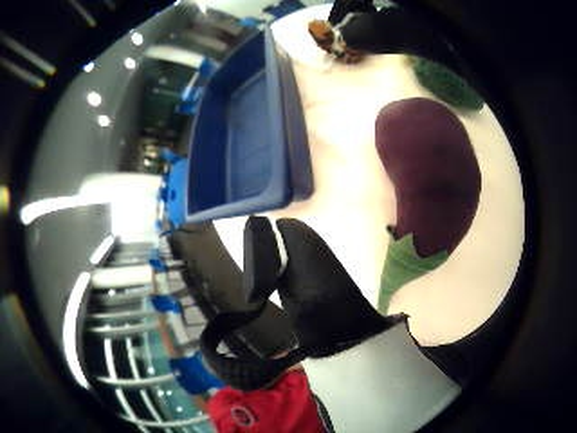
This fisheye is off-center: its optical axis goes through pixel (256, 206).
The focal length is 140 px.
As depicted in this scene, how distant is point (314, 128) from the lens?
6.72 inches

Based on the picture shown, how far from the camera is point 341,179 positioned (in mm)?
150

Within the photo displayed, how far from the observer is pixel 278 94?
3.71 inches

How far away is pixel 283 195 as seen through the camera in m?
0.085

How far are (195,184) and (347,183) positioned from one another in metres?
0.262

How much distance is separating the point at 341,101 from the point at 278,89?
0.113 metres

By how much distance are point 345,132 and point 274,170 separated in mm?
130

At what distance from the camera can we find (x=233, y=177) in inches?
11.67

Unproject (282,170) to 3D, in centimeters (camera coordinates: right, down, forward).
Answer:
(1.7, -2.4, 8.8)

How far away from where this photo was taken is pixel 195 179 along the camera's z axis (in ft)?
0.888

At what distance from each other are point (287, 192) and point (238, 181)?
8.15 inches

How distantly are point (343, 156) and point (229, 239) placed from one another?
0.255 m

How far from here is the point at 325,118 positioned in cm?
15.9

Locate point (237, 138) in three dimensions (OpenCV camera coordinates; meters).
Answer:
(-0.044, -0.159, 0.299)

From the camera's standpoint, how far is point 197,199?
0.268 m

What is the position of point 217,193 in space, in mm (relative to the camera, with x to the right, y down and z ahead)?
(-84, -29, 293)

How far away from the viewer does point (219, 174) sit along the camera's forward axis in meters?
0.303
